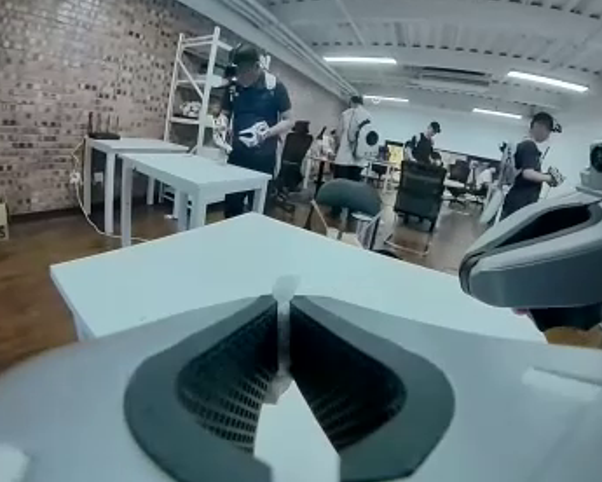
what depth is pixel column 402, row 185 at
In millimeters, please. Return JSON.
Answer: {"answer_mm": 2873}
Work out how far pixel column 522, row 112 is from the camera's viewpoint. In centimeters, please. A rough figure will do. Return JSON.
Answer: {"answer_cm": 430}
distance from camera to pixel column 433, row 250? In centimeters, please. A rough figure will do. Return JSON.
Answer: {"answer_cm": 324}
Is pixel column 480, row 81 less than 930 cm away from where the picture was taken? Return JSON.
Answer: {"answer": true}
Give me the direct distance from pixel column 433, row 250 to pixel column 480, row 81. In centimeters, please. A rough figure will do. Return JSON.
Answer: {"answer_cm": 400}
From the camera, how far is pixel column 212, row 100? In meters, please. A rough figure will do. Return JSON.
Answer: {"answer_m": 2.77}
